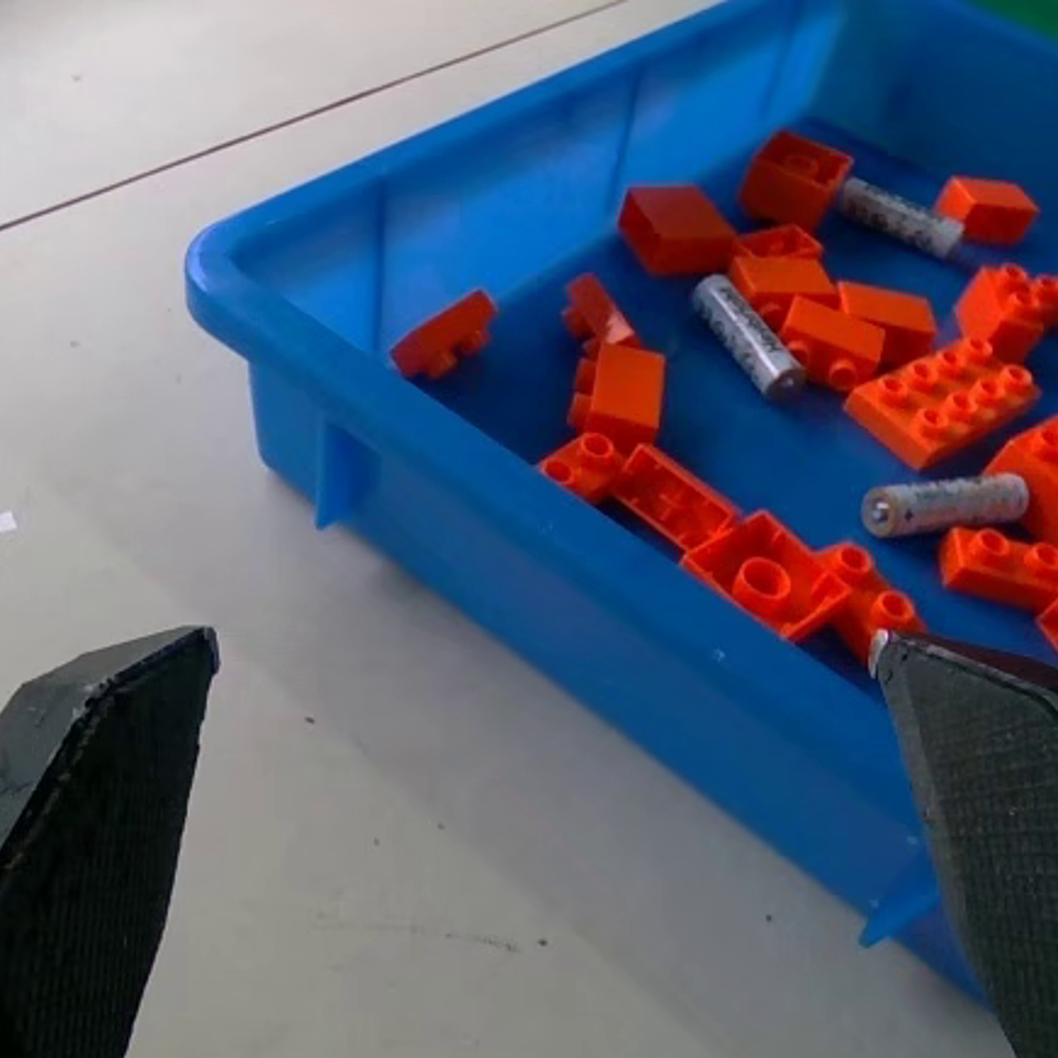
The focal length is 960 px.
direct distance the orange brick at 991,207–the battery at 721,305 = 14.7 centimeters.
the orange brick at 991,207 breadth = 2.3 centimeters.
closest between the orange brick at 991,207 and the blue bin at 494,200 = The blue bin.
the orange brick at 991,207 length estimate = 3.4 centimeters.
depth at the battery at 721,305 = 28.3 centimeters.
